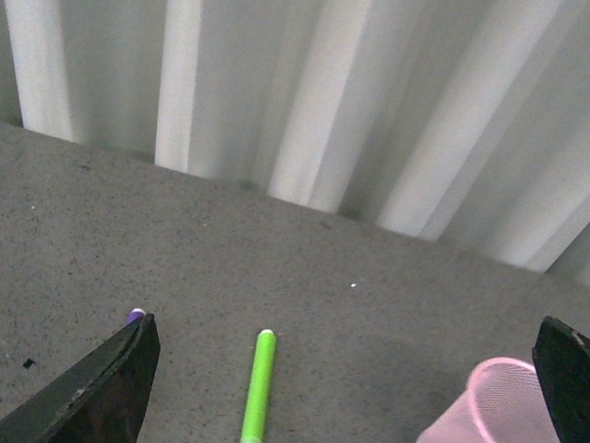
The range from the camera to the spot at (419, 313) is 49.0 centimetres.
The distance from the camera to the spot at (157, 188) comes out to 53.1 centimetres.
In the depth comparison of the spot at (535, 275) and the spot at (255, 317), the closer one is the spot at (255, 317).
